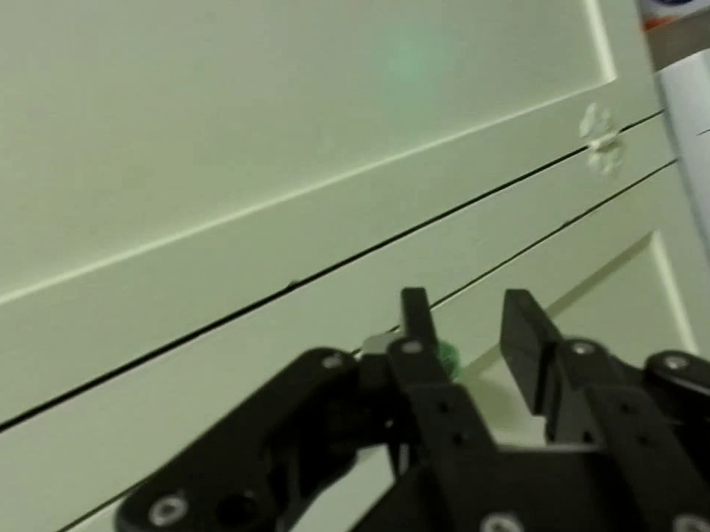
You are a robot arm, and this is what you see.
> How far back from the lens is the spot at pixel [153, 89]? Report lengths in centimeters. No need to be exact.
26 cm
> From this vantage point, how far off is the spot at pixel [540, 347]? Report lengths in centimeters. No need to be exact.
13 cm
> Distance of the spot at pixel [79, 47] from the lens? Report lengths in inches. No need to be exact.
9 in
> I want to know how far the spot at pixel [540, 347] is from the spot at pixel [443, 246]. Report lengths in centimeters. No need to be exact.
22 cm
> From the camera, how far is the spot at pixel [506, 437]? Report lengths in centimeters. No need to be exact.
39 cm
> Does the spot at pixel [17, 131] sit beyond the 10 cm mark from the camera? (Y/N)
Y
